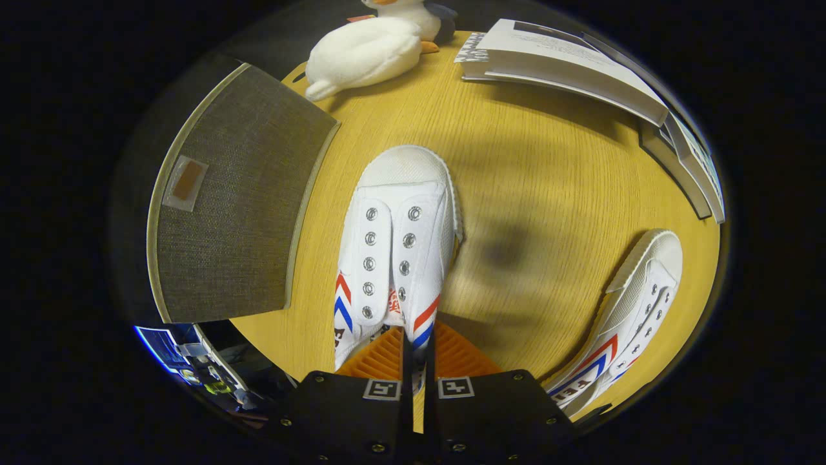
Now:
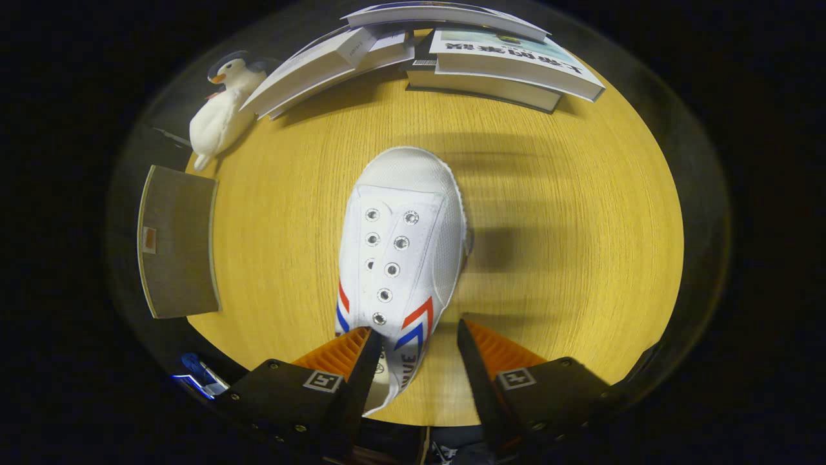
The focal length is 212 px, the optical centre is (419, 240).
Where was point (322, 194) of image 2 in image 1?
[575, 230]
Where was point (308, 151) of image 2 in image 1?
[554, 162]
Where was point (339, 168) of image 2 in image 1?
[593, 208]
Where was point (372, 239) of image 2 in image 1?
moved
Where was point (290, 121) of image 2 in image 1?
[505, 101]
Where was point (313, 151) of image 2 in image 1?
[561, 166]
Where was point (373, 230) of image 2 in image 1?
moved
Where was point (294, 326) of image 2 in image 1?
hidden
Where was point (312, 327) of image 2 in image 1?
hidden
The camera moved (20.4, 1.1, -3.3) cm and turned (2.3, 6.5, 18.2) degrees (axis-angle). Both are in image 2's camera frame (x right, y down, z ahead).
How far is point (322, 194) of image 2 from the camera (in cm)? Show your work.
Match in image 1: (575, 230)
Lens distortion: too large to triangulate
Estimated depth ~ 19.3 cm
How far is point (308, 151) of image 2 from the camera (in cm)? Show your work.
Match in image 1: (554, 162)
Lens distortion: too large to triangulate
Estimated depth ~ 20.2 cm
